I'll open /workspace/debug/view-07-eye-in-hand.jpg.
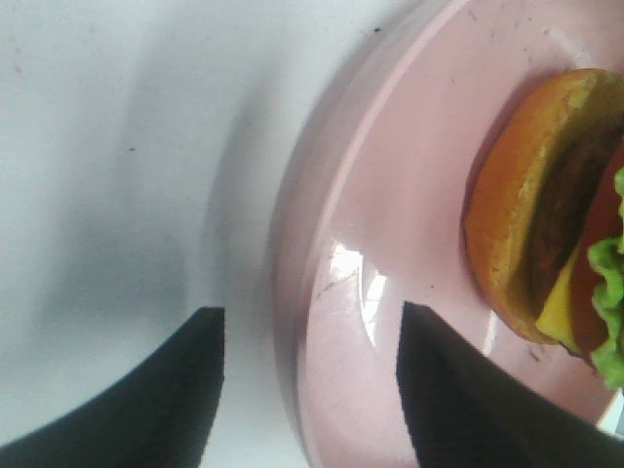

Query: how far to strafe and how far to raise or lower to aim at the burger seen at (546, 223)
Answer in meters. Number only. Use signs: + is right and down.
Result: +0.076, -0.013
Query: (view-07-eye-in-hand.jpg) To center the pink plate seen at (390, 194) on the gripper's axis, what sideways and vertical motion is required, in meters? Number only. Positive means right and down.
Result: +0.028, -0.020
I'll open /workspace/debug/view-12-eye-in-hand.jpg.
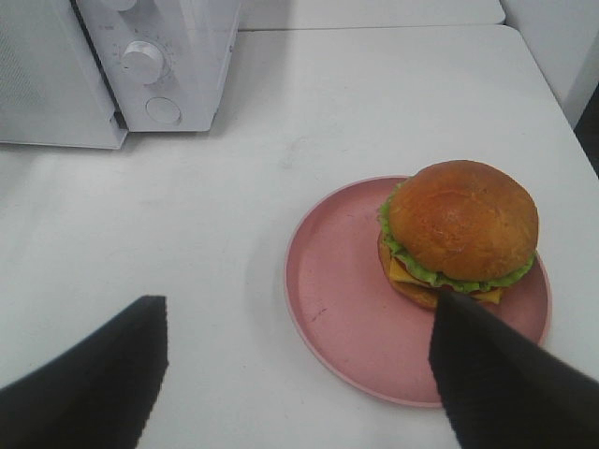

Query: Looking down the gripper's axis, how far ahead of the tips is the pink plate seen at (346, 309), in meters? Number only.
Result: 0.226
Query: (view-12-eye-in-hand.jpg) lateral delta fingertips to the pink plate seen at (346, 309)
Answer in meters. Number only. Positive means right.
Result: +0.044
